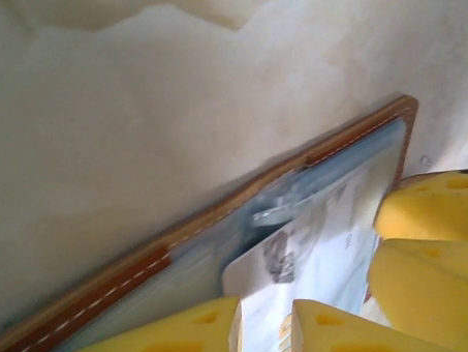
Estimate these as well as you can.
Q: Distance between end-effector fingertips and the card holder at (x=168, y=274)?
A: ~2.6cm
